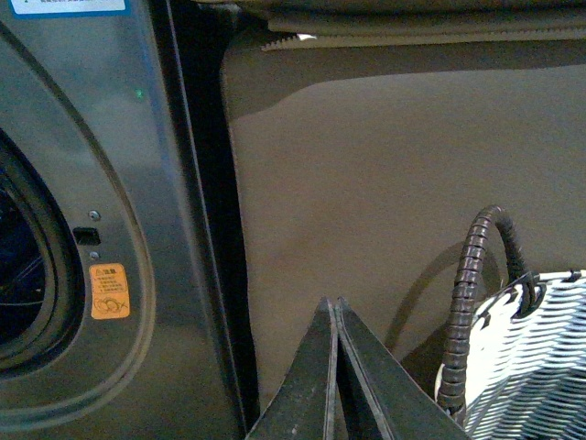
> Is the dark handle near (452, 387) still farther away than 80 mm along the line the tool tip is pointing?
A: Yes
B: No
B
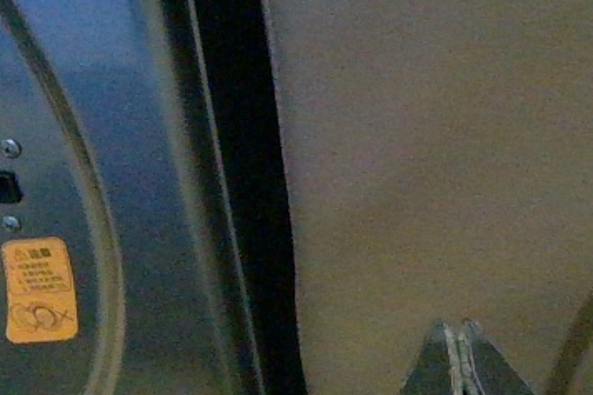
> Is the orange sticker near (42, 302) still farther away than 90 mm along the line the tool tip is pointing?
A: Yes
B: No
A
